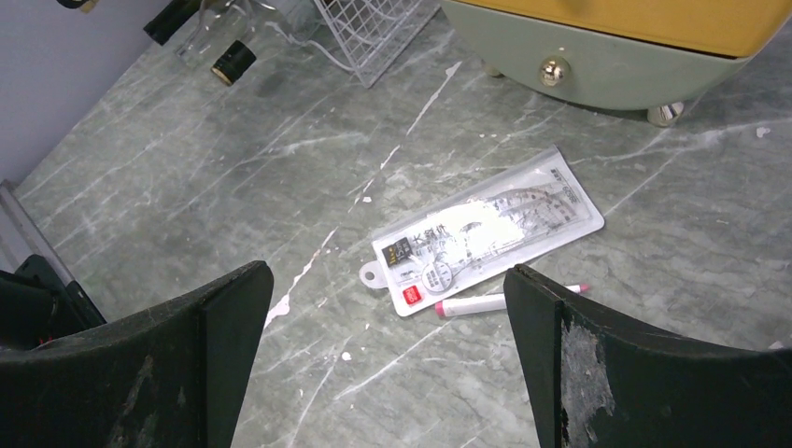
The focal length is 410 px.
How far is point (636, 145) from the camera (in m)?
0.324
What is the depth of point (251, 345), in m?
0.130
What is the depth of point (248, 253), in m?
0.401
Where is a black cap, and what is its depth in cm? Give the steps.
Position in the image: (237, 58)
Edge pixels: (220, 77), (247, 48)
Size in the image = sqrt((247 - 220)^2 + (77 - 48)^2) = 40 px
Actual size ≈ 4.4 cm
Distance = focal length * actual size / size in the image = 410 * 4.4 / 40 = 45.1 cm
